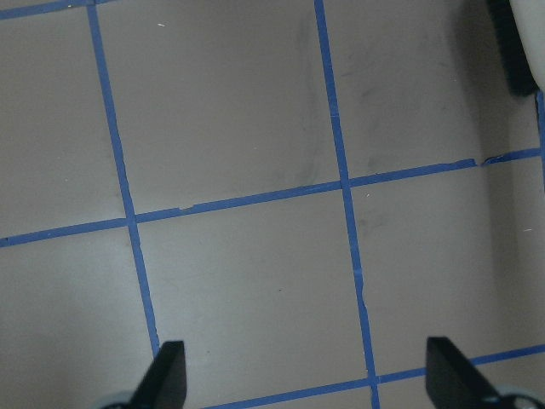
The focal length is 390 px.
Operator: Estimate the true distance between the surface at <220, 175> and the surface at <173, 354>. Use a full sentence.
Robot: Measured point to point, the surface at <220, 175> and the surface at <173, 354> are 32.1 cm apart.
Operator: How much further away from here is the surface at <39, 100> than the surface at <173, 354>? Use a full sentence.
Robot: The camera's distance to the surface at <39, 100> is greater than its distance to the surface at <173, 354> by 29.1 cm.
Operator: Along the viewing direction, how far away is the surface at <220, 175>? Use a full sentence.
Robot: The z-distance from the camera to the surface at <220, 175> is 44.2 cm.
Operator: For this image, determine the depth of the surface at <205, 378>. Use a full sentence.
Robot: Looking through the camera, the surface at <205, 378> is about 46.2 cm away.
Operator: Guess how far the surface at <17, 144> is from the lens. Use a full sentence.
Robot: In this image, the depth of the surface at <17, 144> is roughly 42.7 cm.
